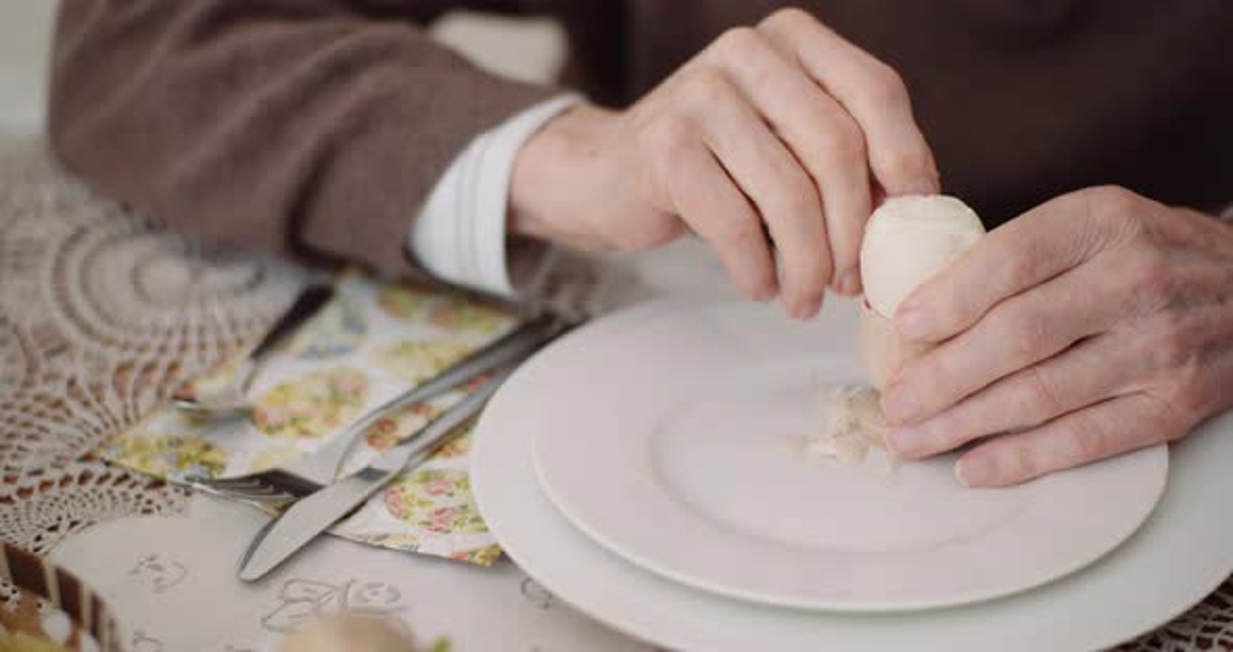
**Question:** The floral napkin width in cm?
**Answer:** 13.2

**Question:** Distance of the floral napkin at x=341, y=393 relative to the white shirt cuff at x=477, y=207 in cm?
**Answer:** 10.4

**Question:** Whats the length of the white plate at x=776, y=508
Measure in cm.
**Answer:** 19.0

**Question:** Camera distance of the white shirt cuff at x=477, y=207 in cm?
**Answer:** 69.7

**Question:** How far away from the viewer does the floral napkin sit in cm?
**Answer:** 63.8

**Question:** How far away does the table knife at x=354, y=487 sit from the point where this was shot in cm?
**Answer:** 56.5

